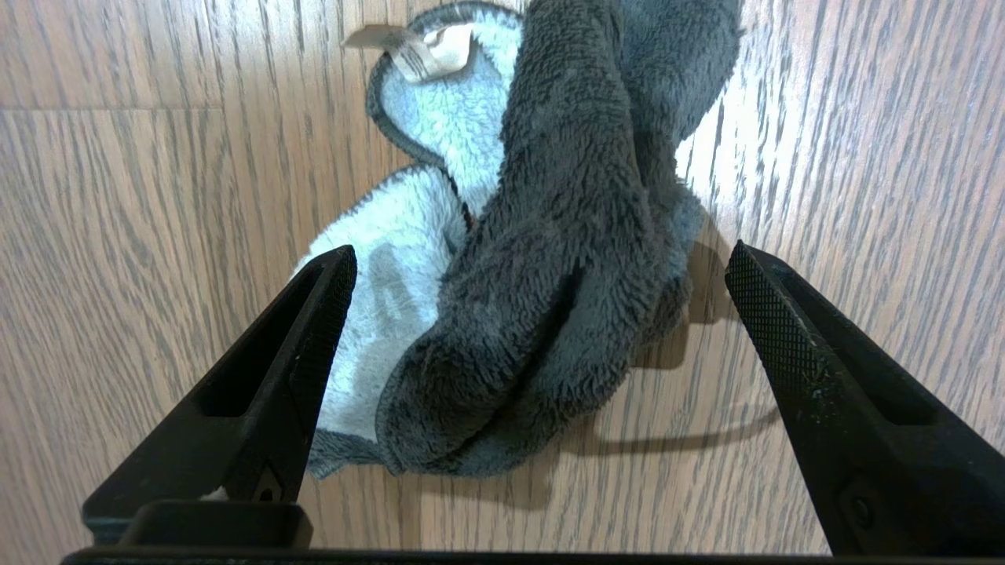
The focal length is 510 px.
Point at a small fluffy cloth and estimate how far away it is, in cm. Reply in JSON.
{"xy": [567, 287], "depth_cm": 10.9}
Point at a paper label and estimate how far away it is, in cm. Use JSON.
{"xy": [430, 56], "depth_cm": 15.1}
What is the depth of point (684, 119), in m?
0.144
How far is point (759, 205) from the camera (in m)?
0.170
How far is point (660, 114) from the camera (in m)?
0.134
